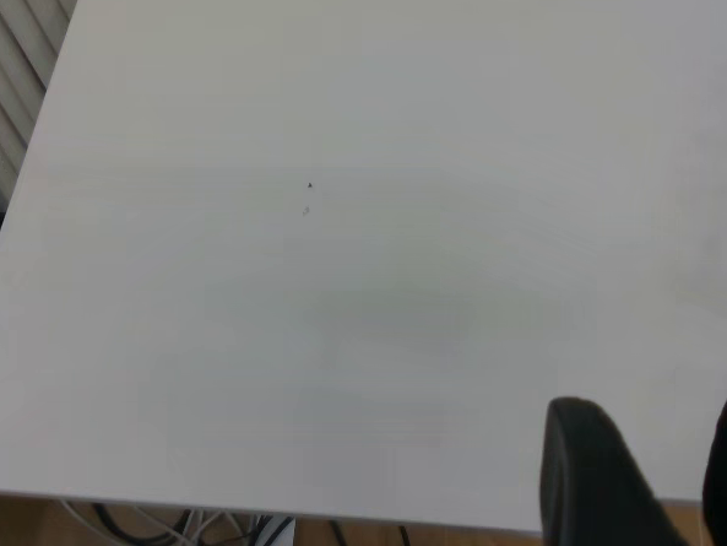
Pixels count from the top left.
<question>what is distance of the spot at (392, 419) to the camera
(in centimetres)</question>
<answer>Maybe 46.2 centimetres.</answer>
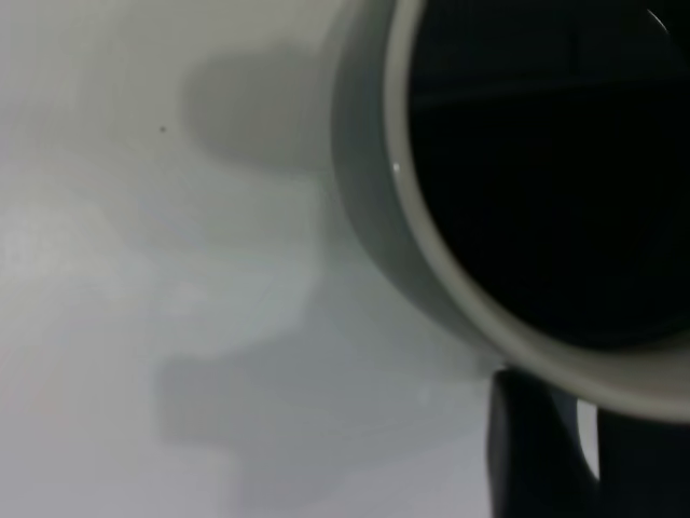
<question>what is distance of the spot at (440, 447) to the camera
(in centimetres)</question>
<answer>Maybe 18.8 centimetres.</answer>
